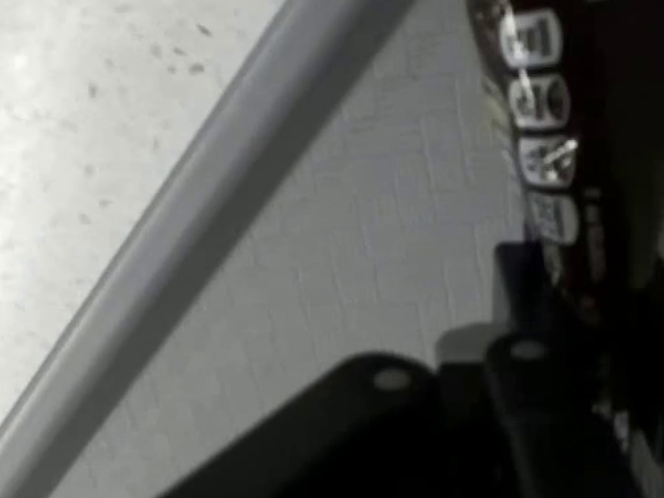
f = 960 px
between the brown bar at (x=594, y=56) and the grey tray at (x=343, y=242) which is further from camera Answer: Between the brown bar at (x=594, y=56) and the grey tray at (x=343, y=242), the more distant from the lens is the grey tray.
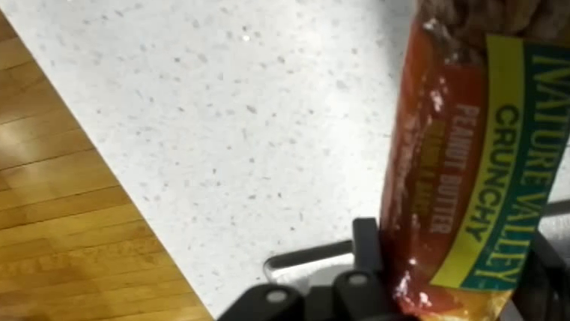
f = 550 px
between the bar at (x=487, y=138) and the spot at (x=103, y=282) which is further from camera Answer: Between the bar at (x=487, y=138) and the spot at (x=103, y=282), the more distant from the lens is the spot at (x=103, y=282).
